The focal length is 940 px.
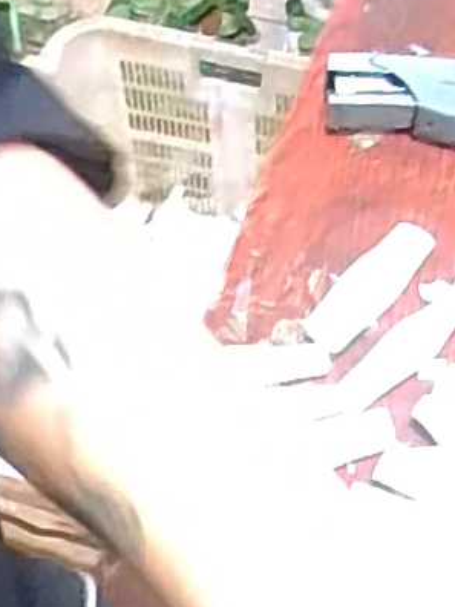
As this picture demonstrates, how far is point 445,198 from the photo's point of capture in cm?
54.9

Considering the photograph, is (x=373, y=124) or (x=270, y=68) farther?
(x=270, y=68)

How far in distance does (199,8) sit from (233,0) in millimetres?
68

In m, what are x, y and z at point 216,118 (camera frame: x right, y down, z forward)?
(-0.015, -0.279, 1.435)

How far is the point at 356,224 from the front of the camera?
53.9 cm

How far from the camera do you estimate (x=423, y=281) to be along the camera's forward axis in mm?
509

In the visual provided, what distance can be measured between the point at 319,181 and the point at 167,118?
3.080 feet

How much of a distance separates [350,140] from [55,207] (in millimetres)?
332

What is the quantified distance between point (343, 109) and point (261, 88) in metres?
0.794

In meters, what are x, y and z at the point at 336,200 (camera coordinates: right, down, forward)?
(0.064, -0.061, 0.551)

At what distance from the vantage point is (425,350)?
48.4 centimetres

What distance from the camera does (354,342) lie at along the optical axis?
1.596 ft

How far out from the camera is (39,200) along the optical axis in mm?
271

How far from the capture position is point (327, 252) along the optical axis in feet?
1.743

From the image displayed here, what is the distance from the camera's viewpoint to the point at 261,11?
75.14 inches

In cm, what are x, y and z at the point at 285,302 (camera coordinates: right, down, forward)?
(3.2, 0.0, 51.6)

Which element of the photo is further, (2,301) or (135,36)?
(135,36)

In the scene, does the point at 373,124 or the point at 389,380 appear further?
the point at 373,124

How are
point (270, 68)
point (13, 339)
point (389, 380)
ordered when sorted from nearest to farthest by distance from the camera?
point (13, 339)
point (389, 380)
point (270, 68)

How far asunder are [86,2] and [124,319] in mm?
1816

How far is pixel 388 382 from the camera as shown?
1.561ft

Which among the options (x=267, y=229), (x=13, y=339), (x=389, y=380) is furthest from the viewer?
(x=267, y=229)

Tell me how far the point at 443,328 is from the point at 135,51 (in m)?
0.989
